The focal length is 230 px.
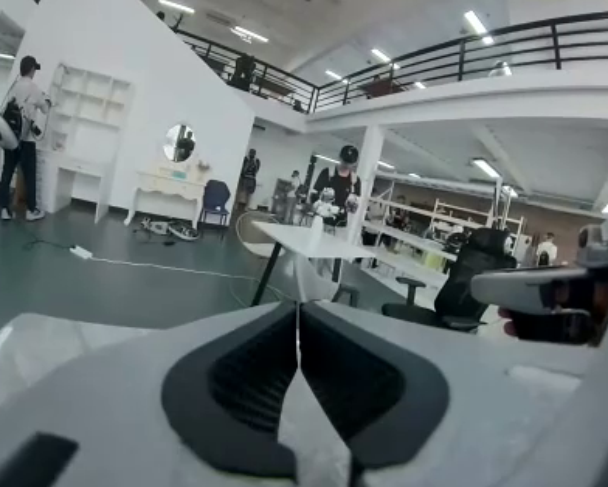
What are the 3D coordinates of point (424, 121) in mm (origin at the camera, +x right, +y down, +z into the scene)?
(1699, -1612, 2740)

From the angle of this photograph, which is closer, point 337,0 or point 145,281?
point 145,281

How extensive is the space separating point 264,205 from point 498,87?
19.518ft

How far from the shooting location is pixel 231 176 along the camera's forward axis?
354.6 cm

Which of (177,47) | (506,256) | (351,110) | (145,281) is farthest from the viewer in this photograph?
(351,110)

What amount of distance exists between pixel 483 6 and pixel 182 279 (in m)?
7.181

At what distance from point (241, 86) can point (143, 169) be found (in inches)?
125.58

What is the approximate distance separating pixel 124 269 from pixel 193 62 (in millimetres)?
2931

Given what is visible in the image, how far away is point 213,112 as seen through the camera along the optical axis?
118.19 inches

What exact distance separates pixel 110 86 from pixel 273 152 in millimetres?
4483

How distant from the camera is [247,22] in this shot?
5.115m

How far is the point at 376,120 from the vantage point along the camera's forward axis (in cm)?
344.8

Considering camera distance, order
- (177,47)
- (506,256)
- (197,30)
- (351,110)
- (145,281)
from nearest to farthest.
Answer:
(506,256)
(145,281)
(177,47)
(351,110)
(197,30)

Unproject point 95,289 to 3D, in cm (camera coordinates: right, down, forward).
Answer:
(-156.0, 43.1, 145.6)

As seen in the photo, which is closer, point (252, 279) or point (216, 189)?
point (252, 279)

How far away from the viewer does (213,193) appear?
3316mm

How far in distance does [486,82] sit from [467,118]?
47.6cm

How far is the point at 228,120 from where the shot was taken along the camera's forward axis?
317.7 cm

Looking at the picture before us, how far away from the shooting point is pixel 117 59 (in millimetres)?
1987

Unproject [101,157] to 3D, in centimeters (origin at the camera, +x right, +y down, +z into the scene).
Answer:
(-276.9, -102.6, 241.7)

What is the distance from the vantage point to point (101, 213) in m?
2.535

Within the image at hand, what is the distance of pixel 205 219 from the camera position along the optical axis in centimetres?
355.0

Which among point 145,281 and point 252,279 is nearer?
point 145,281
